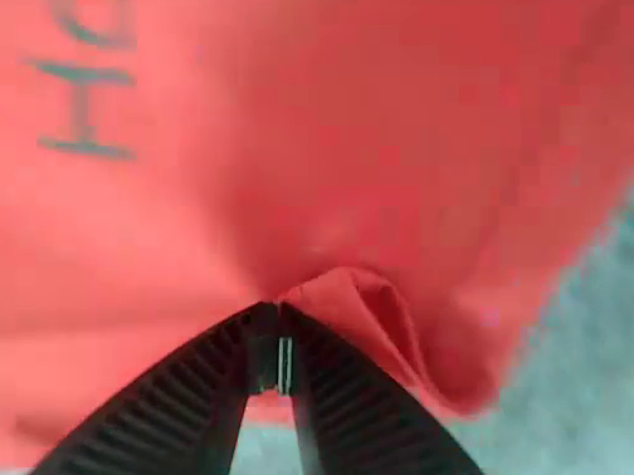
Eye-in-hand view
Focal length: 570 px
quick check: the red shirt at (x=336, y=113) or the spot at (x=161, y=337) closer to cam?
the red shirt at (x=336, y=113)
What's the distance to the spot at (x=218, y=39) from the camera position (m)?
0.109 m
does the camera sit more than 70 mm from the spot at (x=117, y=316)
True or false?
true
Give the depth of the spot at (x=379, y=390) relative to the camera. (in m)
0.104 m
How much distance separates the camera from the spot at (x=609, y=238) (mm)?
138 mm
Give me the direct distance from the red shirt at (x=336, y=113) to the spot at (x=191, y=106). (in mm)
30 mm
